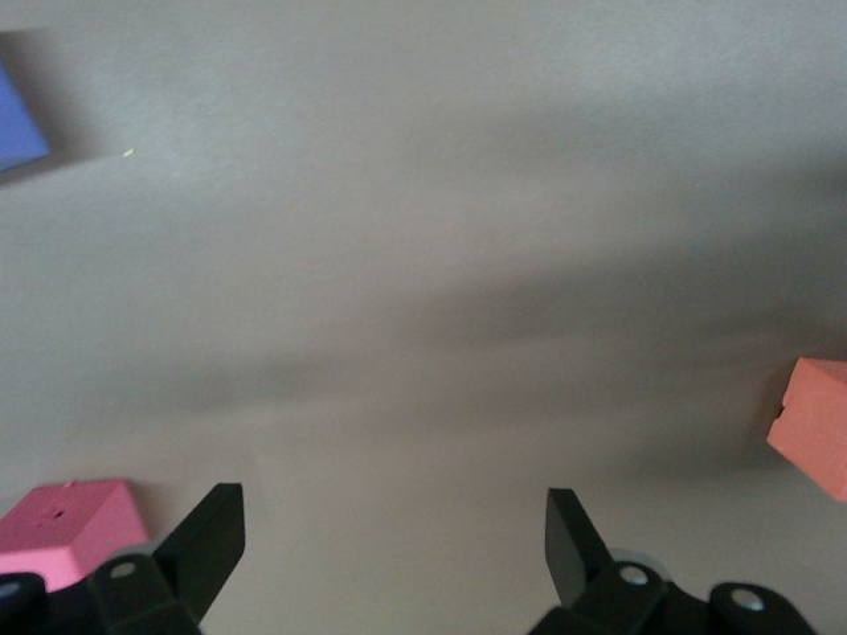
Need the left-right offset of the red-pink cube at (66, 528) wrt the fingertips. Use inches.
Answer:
7.8 left
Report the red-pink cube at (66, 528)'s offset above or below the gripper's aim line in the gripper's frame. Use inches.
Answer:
2.7 down
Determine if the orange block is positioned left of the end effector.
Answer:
no
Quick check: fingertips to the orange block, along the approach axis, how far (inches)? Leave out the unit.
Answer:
5.4
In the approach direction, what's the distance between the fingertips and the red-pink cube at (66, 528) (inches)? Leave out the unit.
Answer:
4.9
